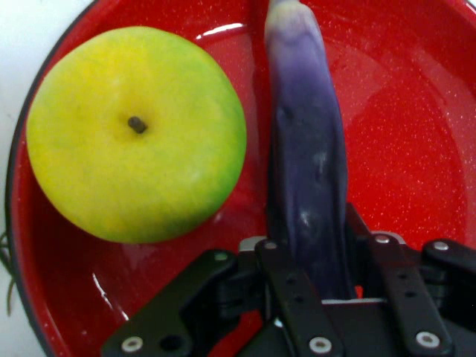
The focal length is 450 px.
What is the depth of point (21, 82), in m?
0.224
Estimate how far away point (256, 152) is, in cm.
22.1
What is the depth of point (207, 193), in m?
0.162
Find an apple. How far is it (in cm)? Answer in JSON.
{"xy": [137, 134], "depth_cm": 15.6}
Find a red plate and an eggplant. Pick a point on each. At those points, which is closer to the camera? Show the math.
Red plate: pixel (416, 142), depth ~ 23.0 cm
Eggplant: pixel (306, 164), depth ~ 17.1 cm
Comparison: 17.1 < 23.0
Answer: eggplant
